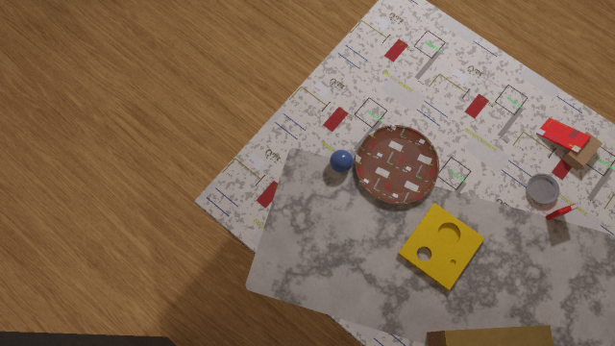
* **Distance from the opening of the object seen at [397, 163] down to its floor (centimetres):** 1.0
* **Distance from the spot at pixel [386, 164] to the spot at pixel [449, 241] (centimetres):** 17.2
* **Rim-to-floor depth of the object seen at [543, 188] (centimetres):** 0.9
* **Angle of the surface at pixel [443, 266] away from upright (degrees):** 90
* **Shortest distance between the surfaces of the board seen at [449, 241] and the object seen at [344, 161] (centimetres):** 15.1
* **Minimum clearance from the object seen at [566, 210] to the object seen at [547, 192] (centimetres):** 1.7
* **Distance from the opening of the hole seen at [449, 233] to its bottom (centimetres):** 0.9
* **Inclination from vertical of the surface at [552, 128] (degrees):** 67
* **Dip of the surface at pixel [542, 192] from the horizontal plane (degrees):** 0
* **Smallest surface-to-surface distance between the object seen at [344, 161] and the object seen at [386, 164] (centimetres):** 0.6
